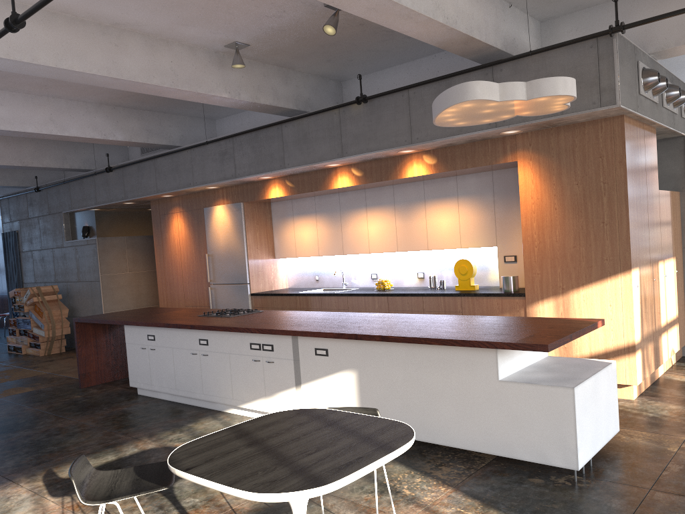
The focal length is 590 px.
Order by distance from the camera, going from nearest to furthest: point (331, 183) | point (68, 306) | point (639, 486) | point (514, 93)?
point (639, 486), point (514, 93), point (331, 183), point (68, 306)

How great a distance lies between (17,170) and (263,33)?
9.43 m

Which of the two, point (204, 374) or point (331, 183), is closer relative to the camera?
point (204, 374)

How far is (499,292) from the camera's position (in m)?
6.50

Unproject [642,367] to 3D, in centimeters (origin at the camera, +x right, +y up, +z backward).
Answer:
(268, -95, -578)

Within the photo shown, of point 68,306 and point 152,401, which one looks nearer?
point 152,401

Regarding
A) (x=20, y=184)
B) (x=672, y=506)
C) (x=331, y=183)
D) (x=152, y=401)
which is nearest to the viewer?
(x=672, y=506)

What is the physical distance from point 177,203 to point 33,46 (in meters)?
5.01

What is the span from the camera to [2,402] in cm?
754

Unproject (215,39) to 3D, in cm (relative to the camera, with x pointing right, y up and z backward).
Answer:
(-162, 245, -632)

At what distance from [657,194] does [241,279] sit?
19.1ft

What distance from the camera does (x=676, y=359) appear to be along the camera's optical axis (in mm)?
7148

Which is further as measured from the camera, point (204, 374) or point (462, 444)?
point (204, 374)

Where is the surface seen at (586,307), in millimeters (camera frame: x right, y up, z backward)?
(2172, -372, -5866)

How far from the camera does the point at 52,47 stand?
209 inches

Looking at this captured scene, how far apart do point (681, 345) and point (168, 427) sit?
5922mm

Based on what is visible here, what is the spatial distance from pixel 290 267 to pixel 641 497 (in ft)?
22.3

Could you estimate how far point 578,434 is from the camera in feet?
12.8

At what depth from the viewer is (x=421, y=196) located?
764cm

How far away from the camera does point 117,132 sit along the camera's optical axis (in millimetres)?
8776

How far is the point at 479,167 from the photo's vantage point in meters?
6.58

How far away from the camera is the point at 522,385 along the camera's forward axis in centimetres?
409

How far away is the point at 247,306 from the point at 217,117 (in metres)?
3.32
